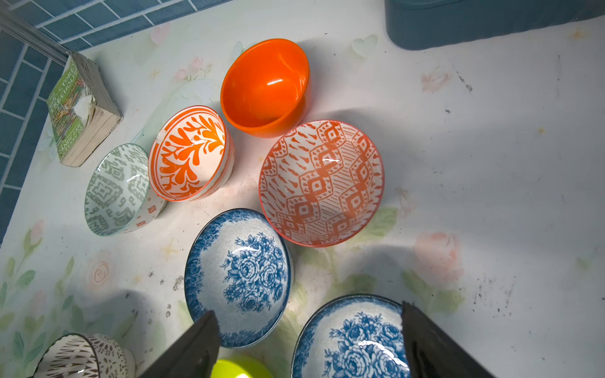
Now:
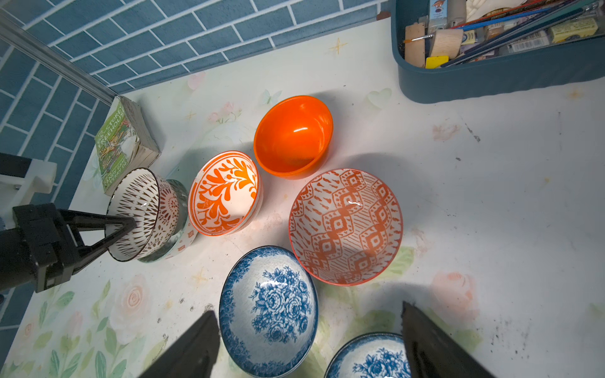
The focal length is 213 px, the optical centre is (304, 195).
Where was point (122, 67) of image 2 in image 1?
[73, 18]
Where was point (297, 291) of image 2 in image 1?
[272, 258]
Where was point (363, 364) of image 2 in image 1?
[340, 329]
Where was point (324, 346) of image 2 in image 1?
[301, 314]
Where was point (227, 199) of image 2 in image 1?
[196, 164]
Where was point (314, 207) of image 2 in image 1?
[290, 166]
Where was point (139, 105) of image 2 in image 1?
[96, 64]
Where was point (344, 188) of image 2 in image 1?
[323, 144]
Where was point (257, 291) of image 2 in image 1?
[229, 260]
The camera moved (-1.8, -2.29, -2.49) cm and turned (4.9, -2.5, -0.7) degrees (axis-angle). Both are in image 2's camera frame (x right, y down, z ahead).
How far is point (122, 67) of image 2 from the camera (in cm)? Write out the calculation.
In image 1: (73, 18)
Lens distortion: small, but non-square pixels can throw off triangulation
Depth by eye ≈ 56.2 cm
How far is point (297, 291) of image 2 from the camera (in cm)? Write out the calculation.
In image 1: (272, 258)
Lens distortion: small, but non-square pixels can throw off triangulation
Depth by eye ≈ 26.2 cm
